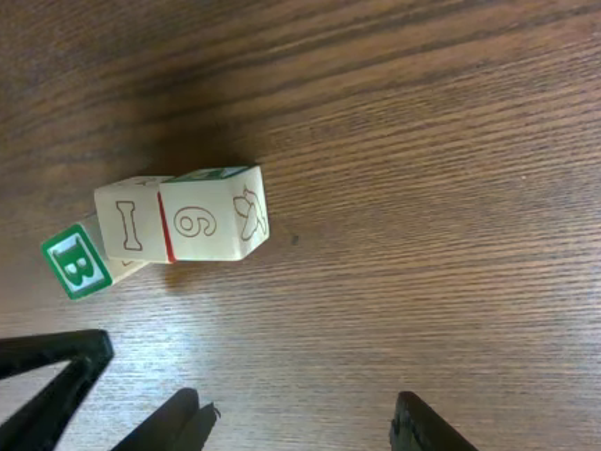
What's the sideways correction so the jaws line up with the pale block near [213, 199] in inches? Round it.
left: 1
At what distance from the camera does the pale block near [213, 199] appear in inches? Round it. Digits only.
6
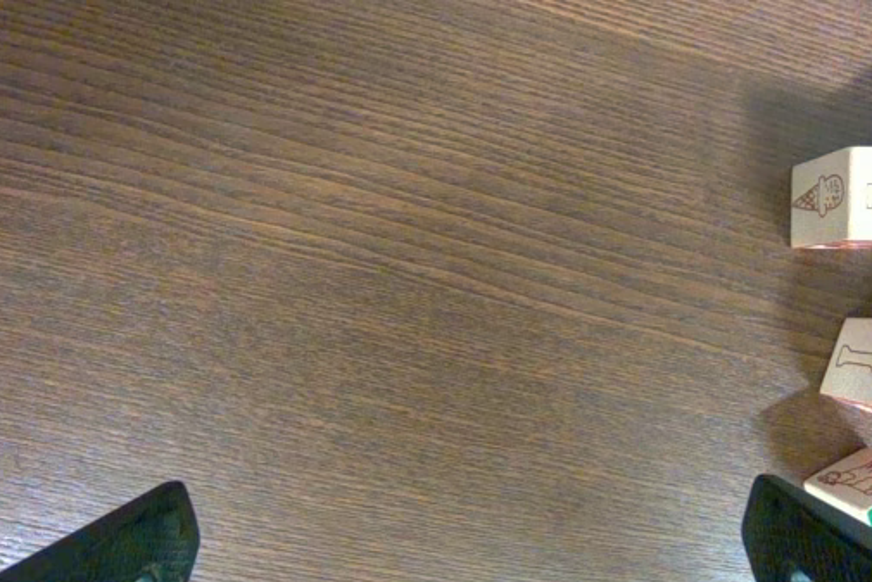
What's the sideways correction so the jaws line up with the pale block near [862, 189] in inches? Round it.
right: 5
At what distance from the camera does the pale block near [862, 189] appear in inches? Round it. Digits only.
7
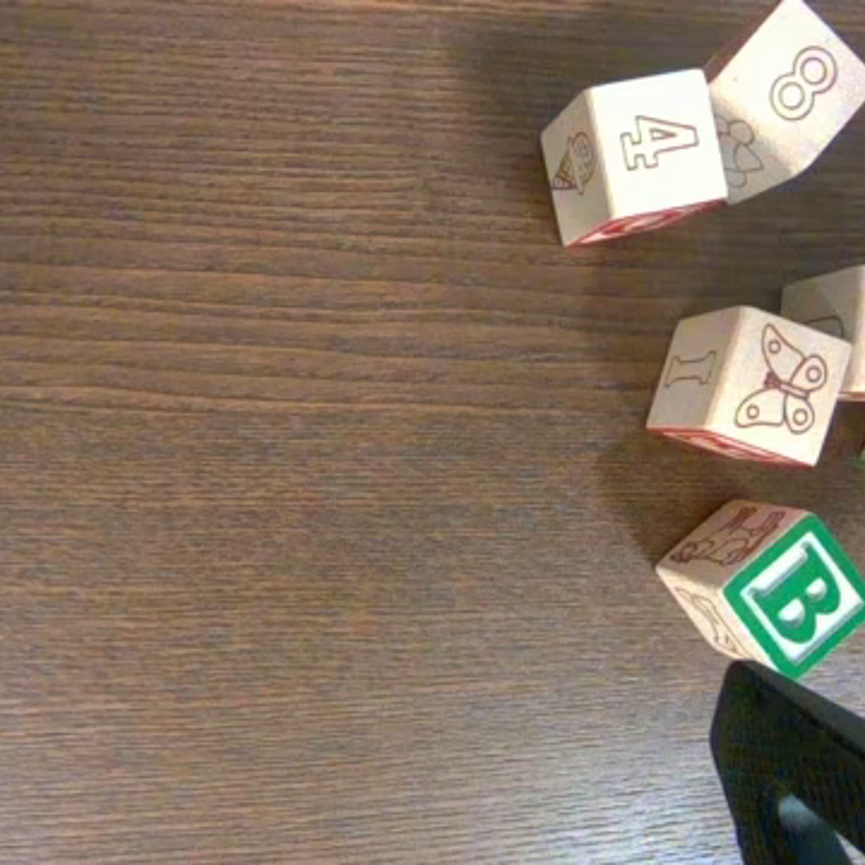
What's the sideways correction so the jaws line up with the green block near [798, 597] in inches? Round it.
right: 4
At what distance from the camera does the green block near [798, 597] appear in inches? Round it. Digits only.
7
